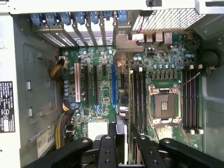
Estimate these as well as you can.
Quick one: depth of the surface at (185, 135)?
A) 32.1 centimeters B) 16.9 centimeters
A)
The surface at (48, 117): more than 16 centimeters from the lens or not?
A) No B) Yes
B)
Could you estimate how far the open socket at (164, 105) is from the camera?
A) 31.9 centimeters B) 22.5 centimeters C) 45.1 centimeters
A)
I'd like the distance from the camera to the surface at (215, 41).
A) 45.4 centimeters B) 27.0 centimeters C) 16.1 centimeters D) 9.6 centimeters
B)
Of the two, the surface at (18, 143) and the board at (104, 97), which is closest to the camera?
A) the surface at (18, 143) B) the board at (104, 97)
A)
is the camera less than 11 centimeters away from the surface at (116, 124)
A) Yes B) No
B)
